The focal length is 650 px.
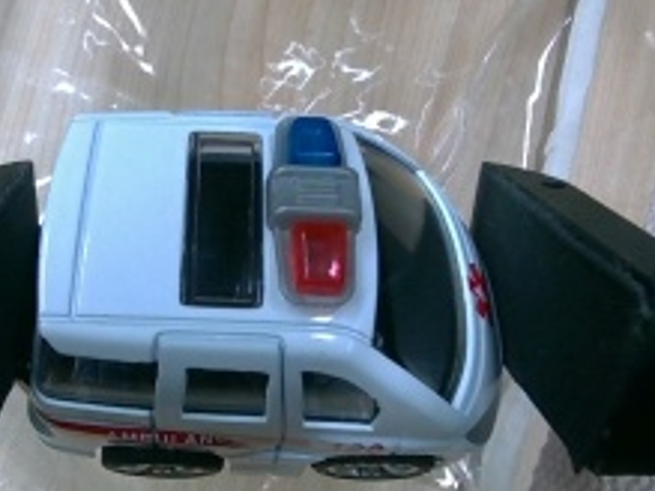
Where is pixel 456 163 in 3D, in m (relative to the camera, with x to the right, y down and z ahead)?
(0.046, -0.030, 0.249)

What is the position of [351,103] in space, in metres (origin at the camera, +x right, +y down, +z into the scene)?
(0.008, -0.054, 0.249)

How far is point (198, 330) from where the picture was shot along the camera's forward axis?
77 mm

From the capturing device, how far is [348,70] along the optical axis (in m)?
0.250

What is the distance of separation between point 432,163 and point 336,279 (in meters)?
0.176

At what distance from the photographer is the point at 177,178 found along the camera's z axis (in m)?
0.088

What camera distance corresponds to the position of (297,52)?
0.250 metres

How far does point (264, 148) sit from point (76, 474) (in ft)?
0.614

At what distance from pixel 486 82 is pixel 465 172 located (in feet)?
0.115

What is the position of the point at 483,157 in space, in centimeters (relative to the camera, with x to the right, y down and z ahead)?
(5.5, -3.3, 25.0)

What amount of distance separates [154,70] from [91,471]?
0.503ft

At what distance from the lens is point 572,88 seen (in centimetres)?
25.4

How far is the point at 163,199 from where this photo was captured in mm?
86

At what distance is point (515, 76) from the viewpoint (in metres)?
0.254

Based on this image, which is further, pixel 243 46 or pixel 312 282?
pixel 243 46

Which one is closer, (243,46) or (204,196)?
(204,196)

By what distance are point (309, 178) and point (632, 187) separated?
7.89 inches

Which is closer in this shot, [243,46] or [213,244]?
[213,244]

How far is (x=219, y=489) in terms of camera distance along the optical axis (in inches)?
9.09

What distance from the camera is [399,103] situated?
250mm

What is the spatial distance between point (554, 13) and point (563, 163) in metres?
0.057
